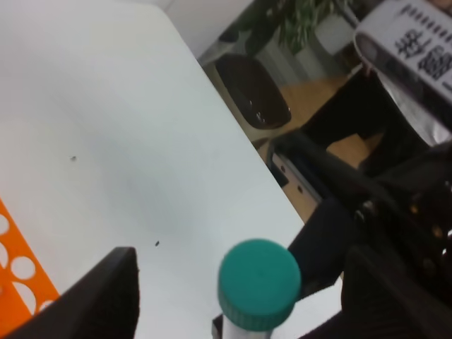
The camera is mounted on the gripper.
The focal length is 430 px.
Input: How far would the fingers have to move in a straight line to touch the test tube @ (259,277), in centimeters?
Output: 1.8 centimeters
